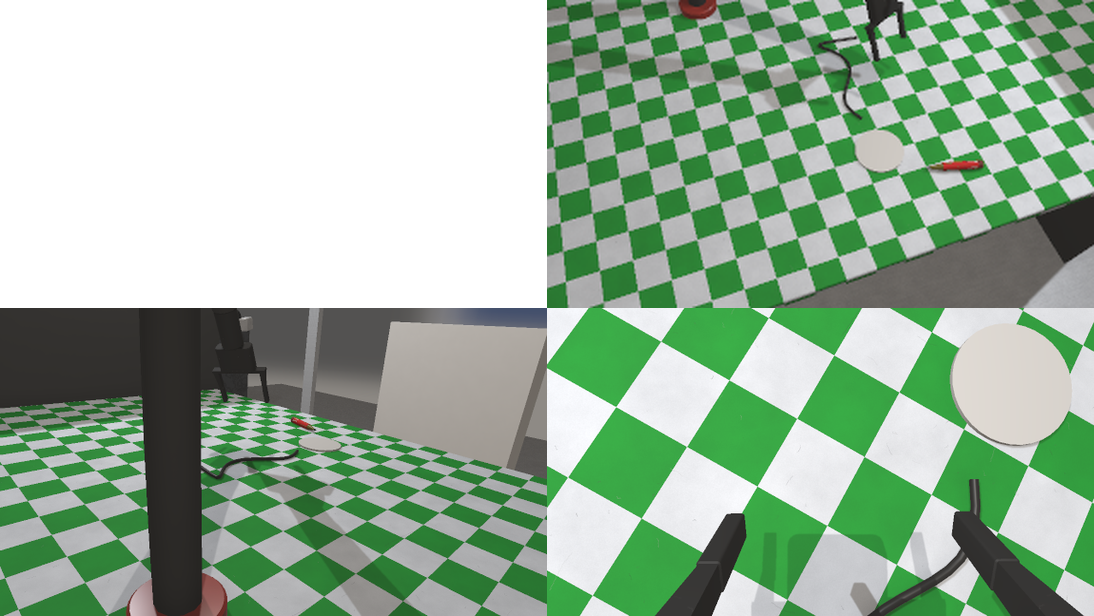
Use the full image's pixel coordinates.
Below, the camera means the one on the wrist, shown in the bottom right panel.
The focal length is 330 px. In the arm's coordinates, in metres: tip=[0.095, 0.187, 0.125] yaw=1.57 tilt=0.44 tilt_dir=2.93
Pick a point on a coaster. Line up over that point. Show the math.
Coaster: pixel (1011, 384)
Spot straight below the gripper: (824, 515)
Error right in the picture ≈ 0.150 m
Error up in the picture ≈ 0.100 m
Picture right, in the arm's axes = (cos(yaw), sin(yaw)) = (cos(1.57), sin(1.57)) = (0.001, 1.000)
Picture up, in the arm's axes = (-sin(yaw), cos(yaw)) = (-1.000, 0.001)
Move = error right × picture right + error up × picture up = 0.150 × (0.001, 1.000) + 0.100 × (-1.000, 0.001) = (-0.100, 0.150) m
New position = tip + move = (0.095, 0.187) + (-0.100, 0.150) = (-0.005, 0.337) m
Distance to move = √((-0.100)² + 0.150²) = 0.180 m
Lined up to begin with (within 0.02 m)? 0.180 ≥ 0.02, so no
